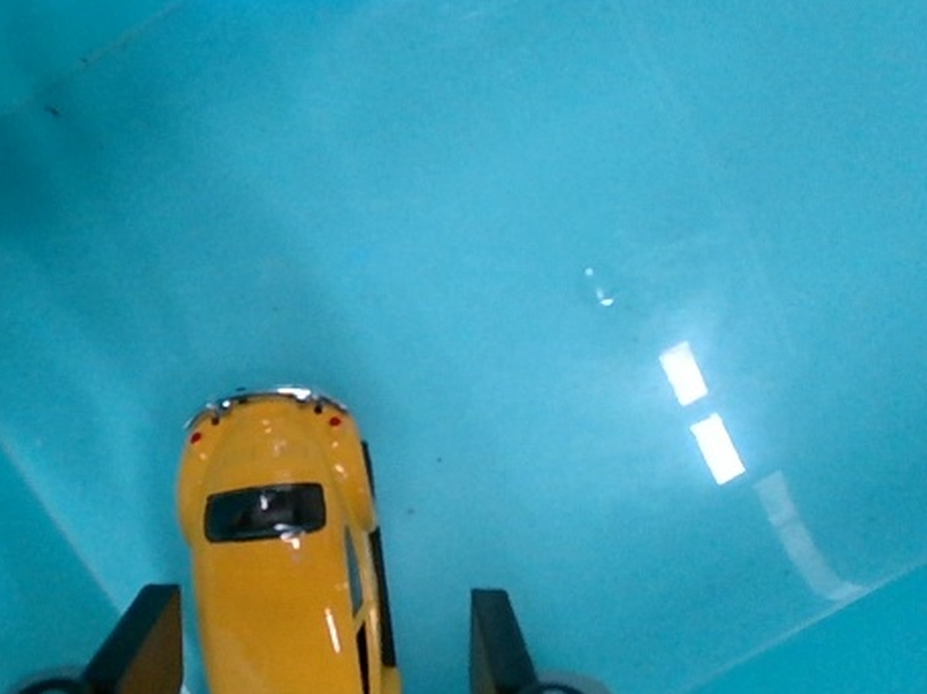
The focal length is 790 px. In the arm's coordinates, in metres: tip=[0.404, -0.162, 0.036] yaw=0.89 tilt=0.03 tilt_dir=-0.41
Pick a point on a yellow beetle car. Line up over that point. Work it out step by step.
Yellow beetle car: at (276, 470)
Going straight down, the gripper lands at: (330, 618)
Offset right in the picture ≈ -0.012 m
Offset up in the picture ≈ 0.032 m
Picture right, in the arm's axes = (cos(yaw), sin(yaw)) = (cos(0.89), sin(0.89)) = (0.629, 0.777)
Picture up, in the arm's axes = (-sin(yaw), cos(yaw)) = (-0.777, 0.629)
Move = offset right × picture right + offset up × picture up = -0.012 × (0.629, 0.777) + 0.032 × (-0.777, 0.629) = (-0.032, 0.011) m
New position = tip + move = (0.404, -0.162) + (-0.032, 0.011) = (0.372, -0.151) m
Distance to move = √((-0.032)² + 0.011²) = 0.034 m
Lined up already (within 0.02 m)? 0.034 ≥ 0.02, so no
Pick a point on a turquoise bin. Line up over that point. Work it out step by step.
Turquoise bin: at (608, 168)
Going straight down, the gripper lands at: (330, 618)
Offset right in the picture ≈ 0.067 m
Offset up in the picture ≈ 0.097 m
Picture right, in the arm's axes = (cos(yaw), sin(yaw)) = (cos(0.89), sin(0.89)) = (0.629, 0.777)
Picture up, in the arm's axes = (-sin(yaw), cos(yaw)) = (-0.777, 0.629)
Move = offset right × picture right + offset up × picture up = 0.067 × (0.629, 0.777) + 0.097 × (-0.777, 0.629) = (-0.033, 0.113) m
New position = tip + move = (0.404, -0.162) + (-0.033, 0.113) = (0.371, -0.049) m
Distance to move = √((-0.033)² + 0.113²) = 0.118 m
Lined up already (within 0.02 m)? 0.118 ≥ 0.02, so no
